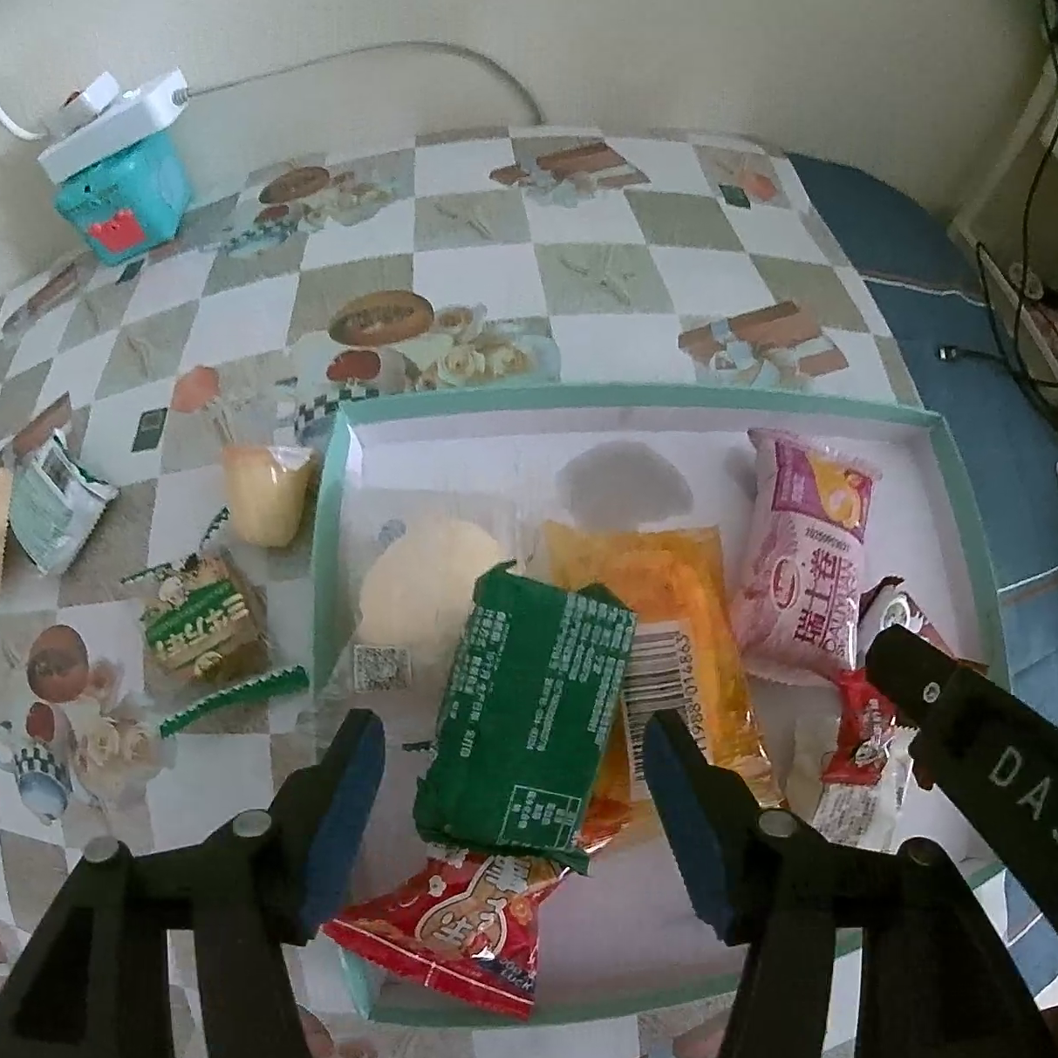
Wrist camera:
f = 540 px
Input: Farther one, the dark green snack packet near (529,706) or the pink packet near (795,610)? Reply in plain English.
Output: The pink packet, it's more distant.
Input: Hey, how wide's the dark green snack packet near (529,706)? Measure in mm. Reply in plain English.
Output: I'd put it at 43mm.
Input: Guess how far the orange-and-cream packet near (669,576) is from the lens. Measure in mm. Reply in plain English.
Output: 162mm or so.
